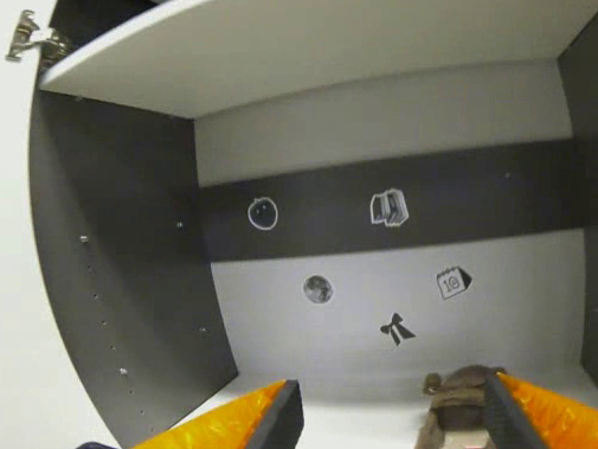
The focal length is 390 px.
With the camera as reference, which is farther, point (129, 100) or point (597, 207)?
point (129, 100)

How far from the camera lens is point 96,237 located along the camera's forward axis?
13.86 inches

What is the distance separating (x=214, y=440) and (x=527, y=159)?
1.393 feet

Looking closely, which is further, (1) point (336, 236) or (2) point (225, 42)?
(1) point (336, 236)

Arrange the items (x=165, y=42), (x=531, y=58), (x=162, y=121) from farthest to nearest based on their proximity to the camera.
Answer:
(x=162, y=121) > (x=531, y=58) > (x=165, y=42)

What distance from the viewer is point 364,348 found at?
470 mm

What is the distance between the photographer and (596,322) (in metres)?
0.308

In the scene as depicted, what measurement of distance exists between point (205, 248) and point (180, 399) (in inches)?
9.50

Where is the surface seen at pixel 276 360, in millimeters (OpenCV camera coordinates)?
(-40, 223, 522)

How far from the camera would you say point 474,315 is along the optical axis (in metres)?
0.411

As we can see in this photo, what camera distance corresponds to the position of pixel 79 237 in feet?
1.081

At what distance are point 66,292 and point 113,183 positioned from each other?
0.143 metres

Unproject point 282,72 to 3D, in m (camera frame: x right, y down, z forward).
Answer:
(-0.024, -0.183, 0.379)

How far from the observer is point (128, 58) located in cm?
28.3

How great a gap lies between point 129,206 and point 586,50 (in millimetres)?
503

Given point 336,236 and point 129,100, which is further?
point 336,236

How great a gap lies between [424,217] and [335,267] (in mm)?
132

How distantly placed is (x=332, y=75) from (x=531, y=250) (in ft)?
1.076

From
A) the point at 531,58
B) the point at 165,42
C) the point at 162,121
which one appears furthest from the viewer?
the point at 162,121

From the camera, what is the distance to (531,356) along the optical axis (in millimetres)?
384

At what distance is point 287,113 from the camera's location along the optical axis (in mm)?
479

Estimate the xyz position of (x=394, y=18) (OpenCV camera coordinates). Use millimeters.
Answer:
(69, -191, 260)

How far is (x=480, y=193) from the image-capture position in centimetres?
39.6
